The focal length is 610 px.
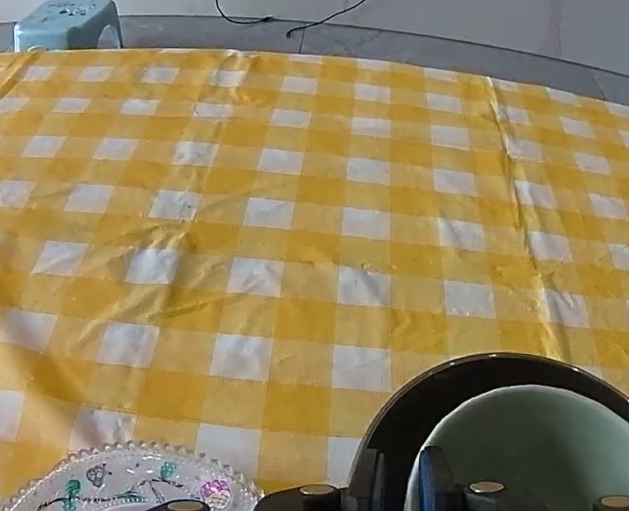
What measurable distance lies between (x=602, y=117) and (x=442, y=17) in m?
1.045

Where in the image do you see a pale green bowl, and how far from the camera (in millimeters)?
(557, 467), 169 millimeters

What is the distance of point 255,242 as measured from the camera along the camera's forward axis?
0.365m

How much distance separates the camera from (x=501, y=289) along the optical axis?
35.1 centimetres

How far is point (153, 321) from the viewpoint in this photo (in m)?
0.319

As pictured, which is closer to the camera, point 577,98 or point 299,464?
point 299,464

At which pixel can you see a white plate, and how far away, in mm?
(114, 491), 239 mm

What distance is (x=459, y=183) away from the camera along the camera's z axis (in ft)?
1.380

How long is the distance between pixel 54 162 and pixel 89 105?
0.253 feet

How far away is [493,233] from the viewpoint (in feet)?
1.266

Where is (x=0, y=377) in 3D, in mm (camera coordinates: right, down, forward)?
(-166, 58, 284)

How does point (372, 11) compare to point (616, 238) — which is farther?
point (372, 11)

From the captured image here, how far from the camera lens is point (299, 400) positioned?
0.955 feet

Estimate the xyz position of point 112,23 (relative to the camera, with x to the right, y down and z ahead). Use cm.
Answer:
(-45.5, -51.3, 122.4)

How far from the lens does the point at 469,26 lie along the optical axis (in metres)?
1.456

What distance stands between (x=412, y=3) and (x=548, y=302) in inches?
50.07

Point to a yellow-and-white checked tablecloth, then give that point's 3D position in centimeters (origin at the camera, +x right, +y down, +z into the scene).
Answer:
[325,198], at (0.7, -3.7, 39.7)

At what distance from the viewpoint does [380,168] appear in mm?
425

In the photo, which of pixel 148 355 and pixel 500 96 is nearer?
pixel 148 355

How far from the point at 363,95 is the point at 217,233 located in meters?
0.198

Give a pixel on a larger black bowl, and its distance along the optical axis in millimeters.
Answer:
[488,377], 187 millimeters
